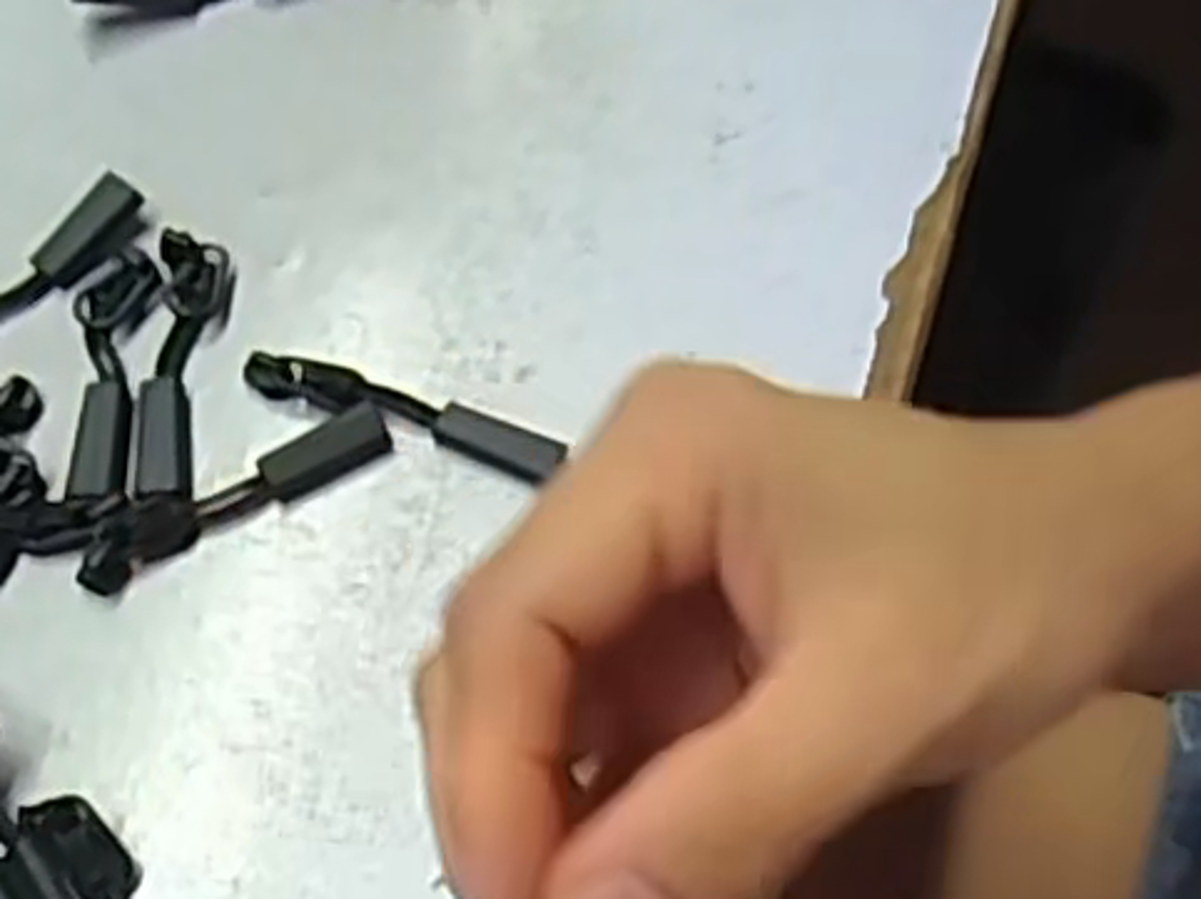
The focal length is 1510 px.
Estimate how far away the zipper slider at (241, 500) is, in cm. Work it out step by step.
Edges: (78, 569), (386, 418)
Physical size: about 6.1 cm
Apparent size = sqrt((386 - 78)^2 + (569 - 418)^2) = 343 px
Depth = focal length * physical size / apparent size = 1510 * 6.1 / 343 = 26.9 cm
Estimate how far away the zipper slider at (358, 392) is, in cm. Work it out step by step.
Edges: (245, 364), (561, 467)
Physical size: about 6.0 cm
Apparent size = sqrt((561 - 245)^2 + (467 - 364)^2) = 332 px
Depth = focal length * physical size / apparent size = 1510 * 6.0 / 332 = 27.3 cm
